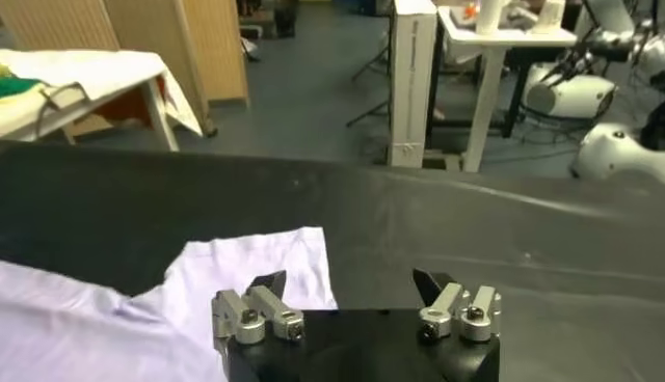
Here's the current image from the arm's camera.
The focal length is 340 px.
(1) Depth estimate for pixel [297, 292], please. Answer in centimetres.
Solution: 32.4 centimetres.
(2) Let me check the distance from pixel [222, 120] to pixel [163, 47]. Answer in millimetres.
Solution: 652 millimetres.
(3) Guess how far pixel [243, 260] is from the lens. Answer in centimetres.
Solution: 36.0 centimetres.
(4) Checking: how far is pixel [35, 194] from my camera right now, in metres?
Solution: 0.472 metres.
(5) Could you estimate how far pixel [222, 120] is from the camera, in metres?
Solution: 2.549 metres.
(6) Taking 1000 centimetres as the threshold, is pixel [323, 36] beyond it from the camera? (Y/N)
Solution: N.
